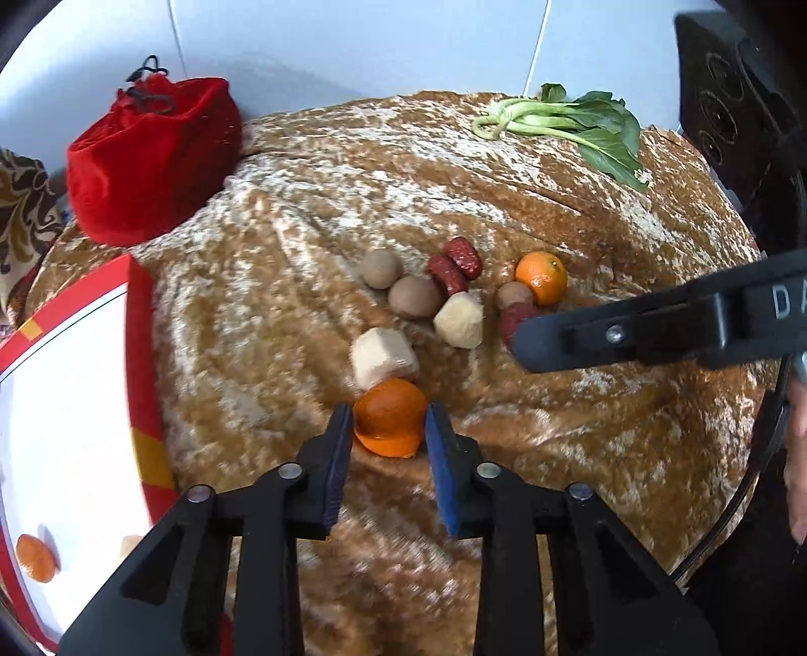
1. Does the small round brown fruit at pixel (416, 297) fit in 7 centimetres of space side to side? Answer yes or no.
yes
